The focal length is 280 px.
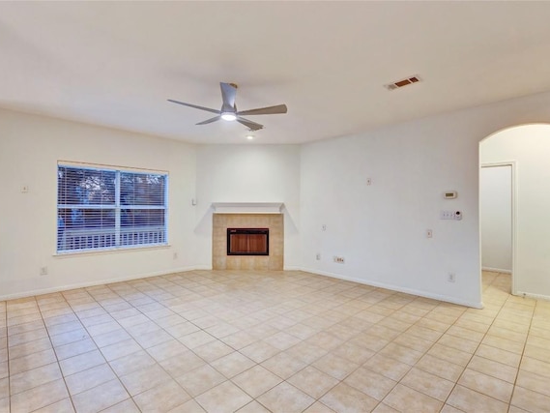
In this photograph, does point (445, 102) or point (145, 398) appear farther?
point (445, 102)

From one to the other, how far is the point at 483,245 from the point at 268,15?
6402mm

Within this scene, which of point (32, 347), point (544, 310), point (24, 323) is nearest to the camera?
point (32, 347)

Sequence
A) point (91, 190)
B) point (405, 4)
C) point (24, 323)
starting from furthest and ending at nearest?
point (91, 190)
point (24, 323)
point (405, 4)

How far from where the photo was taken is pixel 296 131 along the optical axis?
4.84 metres

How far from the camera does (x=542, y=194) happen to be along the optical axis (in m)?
4.20

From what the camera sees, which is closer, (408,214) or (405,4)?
(405,4)

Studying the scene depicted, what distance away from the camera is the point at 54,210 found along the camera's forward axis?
4.21 meters

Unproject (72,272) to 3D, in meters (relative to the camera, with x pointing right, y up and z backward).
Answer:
(-3.21, -1.04, -4.37)

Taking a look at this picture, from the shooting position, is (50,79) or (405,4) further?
(50,79)

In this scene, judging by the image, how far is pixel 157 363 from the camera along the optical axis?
2.34 metres

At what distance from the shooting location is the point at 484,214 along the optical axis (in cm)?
599

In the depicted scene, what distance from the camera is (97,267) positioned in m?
4.62

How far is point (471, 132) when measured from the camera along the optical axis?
381cm

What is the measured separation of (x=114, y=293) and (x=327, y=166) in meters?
4.22

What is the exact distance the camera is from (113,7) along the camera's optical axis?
72.0 inches

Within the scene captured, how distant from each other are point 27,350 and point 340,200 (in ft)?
15.3

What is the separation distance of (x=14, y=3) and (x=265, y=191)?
14.7ft

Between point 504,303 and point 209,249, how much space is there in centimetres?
493

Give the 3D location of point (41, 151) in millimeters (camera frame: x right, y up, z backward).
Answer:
(-3467, 816, -4061)

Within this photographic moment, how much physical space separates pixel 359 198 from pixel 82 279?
15.8 ft

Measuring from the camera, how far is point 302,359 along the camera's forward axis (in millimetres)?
2458

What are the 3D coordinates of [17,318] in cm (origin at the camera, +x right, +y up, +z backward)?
(-301, -131, -320)
